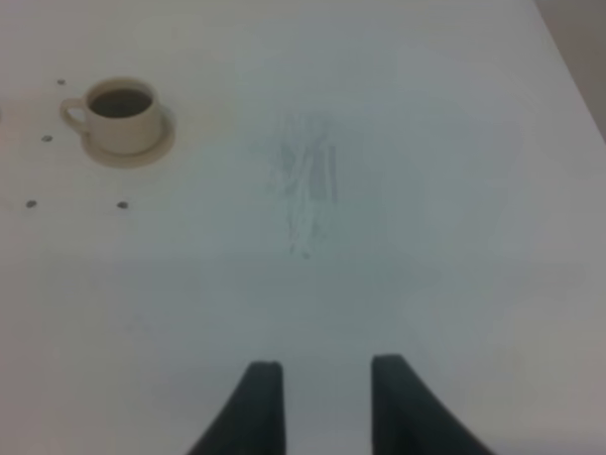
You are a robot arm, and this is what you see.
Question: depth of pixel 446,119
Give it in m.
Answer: 0.548 metres

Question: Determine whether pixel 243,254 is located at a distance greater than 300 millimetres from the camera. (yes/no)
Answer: yes

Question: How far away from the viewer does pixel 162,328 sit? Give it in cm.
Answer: 39.5 centimetres

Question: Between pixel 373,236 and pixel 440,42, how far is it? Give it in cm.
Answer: 27.4 centimetres

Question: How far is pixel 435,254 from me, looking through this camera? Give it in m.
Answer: 0.446 metres

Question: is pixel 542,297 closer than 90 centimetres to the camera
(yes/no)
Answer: yes

